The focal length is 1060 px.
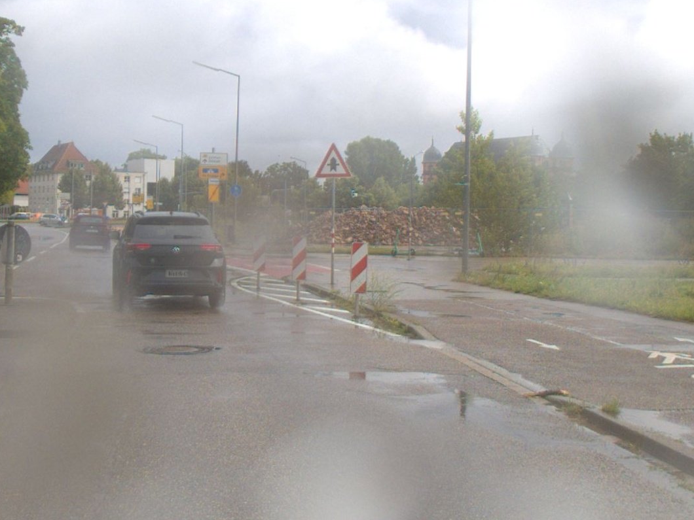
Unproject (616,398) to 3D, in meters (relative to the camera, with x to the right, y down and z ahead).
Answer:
(2.10, 1.03, 8.54)

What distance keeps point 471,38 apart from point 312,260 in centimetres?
853

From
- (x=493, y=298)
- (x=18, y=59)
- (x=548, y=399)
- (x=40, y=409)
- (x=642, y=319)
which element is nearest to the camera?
(x=40, y=409)

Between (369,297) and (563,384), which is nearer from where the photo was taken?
(563,384)

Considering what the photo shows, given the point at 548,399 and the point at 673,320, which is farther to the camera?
the point at 673,320

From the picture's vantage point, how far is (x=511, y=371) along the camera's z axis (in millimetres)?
10521

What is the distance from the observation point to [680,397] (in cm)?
884

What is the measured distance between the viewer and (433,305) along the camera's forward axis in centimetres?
1645

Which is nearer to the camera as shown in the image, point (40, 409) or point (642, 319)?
point (40, 409)

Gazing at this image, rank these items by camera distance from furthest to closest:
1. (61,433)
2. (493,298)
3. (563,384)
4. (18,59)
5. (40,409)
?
(18,59) > (493,298) > (563,384) > (40,409) > (61,433)

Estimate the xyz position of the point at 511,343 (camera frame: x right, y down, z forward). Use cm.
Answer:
(194, 94, 1282)

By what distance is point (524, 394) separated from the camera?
9303 millimetres

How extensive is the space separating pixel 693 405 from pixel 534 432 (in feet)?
5.02

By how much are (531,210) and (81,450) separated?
42.8m

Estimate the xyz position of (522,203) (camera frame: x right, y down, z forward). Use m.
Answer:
(7.80, -2.41, 48.04)

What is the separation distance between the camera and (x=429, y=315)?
15987mm

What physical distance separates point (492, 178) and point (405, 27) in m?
27.1

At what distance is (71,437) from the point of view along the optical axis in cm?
695

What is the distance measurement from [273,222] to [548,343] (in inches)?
428

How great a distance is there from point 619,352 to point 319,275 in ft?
28.4

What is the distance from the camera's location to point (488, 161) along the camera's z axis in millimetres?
49053

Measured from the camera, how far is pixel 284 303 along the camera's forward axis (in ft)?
63.5

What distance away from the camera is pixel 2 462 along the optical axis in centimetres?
643
